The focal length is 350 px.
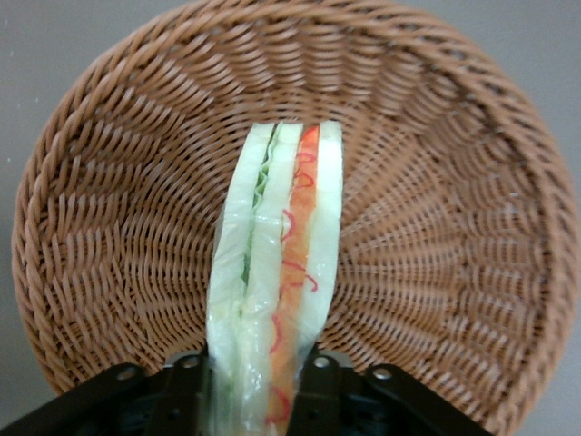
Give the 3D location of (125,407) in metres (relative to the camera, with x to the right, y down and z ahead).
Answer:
(-0.049, 0.054, 0.103)

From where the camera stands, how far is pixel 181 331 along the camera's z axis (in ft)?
0.769

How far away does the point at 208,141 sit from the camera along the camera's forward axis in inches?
8.42

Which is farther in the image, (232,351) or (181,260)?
(181,260)

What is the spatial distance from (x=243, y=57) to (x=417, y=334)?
0.647 ft

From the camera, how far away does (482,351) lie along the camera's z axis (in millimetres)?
208

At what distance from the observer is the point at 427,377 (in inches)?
8.97

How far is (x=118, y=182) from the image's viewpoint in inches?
8.25

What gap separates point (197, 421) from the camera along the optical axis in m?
0.086

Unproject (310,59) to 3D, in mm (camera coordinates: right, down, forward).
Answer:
(9, -85, 182)

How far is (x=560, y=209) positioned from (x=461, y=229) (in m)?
0.054

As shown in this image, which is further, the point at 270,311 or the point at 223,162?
the point at 223,162

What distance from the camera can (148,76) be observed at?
174 mm

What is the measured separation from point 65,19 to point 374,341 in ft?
0.918

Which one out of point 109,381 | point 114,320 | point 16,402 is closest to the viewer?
point 109,381

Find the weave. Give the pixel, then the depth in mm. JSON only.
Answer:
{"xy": [428, 227], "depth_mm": 215}

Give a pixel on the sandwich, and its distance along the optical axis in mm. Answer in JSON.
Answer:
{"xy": [277, 272], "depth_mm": 134}

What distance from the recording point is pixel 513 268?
19.4 centimetres

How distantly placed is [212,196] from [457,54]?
15.0cm
